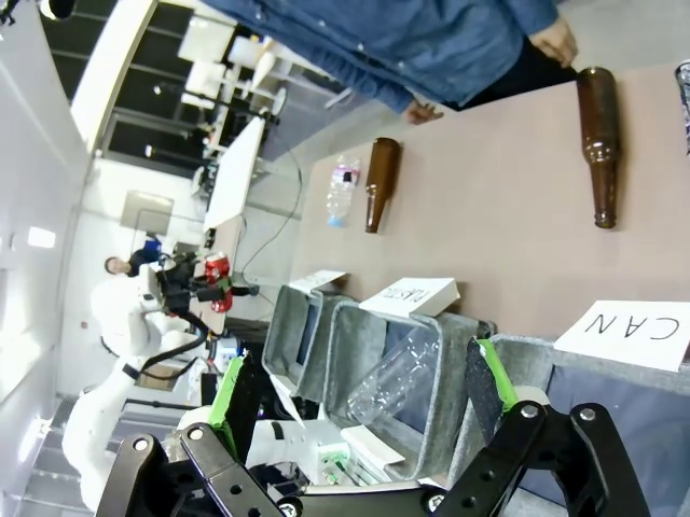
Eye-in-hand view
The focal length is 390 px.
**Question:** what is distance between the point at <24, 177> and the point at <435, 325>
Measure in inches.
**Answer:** 157 inches.

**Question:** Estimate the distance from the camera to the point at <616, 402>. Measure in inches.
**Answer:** 13 inches.

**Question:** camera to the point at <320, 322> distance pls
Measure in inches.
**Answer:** 30 inches.

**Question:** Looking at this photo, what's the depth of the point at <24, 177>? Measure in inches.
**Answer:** 108 inches.

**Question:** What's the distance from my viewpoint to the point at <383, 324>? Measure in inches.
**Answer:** 27 inches.

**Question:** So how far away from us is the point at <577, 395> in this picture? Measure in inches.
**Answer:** 15 inches.

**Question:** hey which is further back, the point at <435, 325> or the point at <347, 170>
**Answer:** The point at <347, 170>.

